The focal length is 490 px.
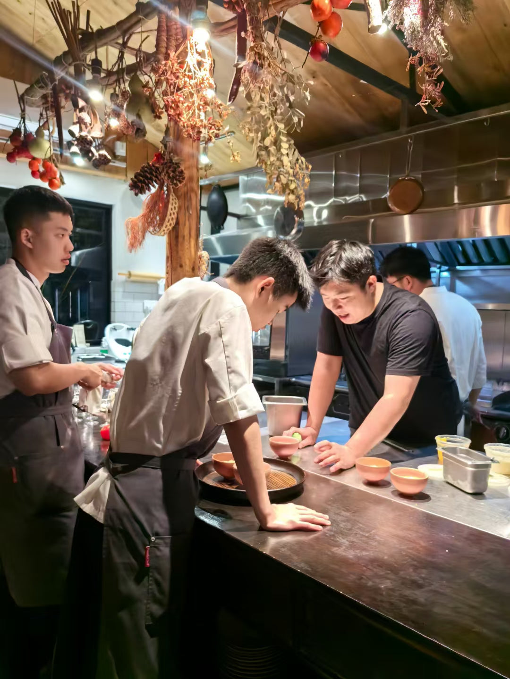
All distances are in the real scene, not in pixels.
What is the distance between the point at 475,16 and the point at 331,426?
9.09 ft

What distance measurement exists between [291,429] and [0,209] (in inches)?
190

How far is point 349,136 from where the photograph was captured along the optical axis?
15.7ft

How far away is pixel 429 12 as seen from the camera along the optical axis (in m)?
1.68

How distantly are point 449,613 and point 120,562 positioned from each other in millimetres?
863

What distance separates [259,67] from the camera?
80.6 inches

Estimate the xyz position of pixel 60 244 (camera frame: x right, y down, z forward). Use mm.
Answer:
(-863, -425, 2188)

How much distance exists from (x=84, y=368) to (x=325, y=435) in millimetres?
1433

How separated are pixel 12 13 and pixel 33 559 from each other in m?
5.07

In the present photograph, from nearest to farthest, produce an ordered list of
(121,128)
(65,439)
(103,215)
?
1. (65,439)
2. (121,128)
3. (103,215)

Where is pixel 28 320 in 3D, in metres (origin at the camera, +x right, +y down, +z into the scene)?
(-0.86, -0.07, 1.87)

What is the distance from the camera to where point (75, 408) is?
9.77ft

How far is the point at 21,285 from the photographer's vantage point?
191 cm

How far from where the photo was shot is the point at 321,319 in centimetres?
263

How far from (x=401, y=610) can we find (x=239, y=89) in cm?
206

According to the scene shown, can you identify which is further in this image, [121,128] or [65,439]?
[121,128]

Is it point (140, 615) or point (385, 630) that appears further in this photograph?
point (140, 615)

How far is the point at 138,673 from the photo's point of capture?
4.43 feet

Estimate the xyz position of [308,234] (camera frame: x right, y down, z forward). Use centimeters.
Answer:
(48, -95, 445)

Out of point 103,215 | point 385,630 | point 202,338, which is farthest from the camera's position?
point 103,215

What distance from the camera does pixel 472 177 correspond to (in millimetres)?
3676

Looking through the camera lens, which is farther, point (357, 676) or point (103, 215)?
point (103, 215)

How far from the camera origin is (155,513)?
4.55 feet
